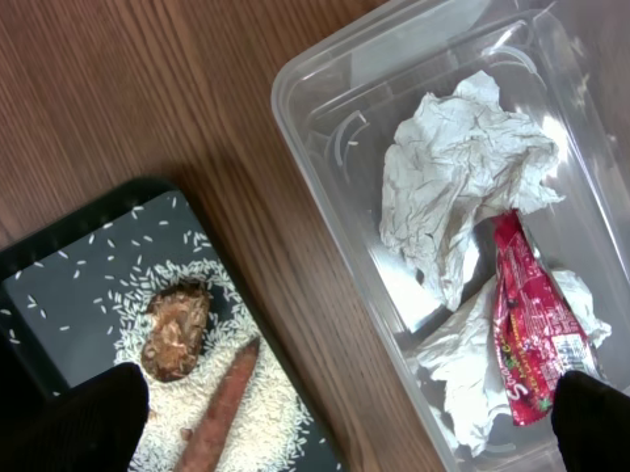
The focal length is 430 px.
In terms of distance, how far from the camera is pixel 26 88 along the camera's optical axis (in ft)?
0.99

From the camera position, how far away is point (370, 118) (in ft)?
0.94

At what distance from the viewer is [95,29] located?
0.29m

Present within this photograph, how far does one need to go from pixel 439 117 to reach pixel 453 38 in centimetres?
5.2

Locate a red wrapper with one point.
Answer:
(528,327)

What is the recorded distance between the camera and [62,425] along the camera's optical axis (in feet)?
0.24

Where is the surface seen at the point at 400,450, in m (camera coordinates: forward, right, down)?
(0.319, 0.066, 0.164)

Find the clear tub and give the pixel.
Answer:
(323,79)

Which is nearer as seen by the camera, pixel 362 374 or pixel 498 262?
pixel 498 262

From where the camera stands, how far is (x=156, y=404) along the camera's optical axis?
0.32 meters

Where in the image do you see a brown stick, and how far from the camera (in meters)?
[222,401], 0.296 meters

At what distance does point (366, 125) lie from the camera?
28.6 cm

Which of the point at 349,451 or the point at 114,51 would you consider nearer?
the point at 114,51

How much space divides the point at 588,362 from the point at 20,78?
0.42 meters

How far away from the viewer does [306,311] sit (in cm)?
30.9

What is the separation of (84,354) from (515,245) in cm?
30.5

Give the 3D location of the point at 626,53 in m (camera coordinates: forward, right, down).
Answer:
(0.229, 0.180, -0.106)

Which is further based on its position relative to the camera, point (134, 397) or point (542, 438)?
point (542, 438)

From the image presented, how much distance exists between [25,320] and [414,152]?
296 millimetres

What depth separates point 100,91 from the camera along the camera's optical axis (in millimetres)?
298

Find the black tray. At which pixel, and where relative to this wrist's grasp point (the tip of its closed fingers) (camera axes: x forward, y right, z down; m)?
(9, 302), offset (0.221, -0.220, 0.012)
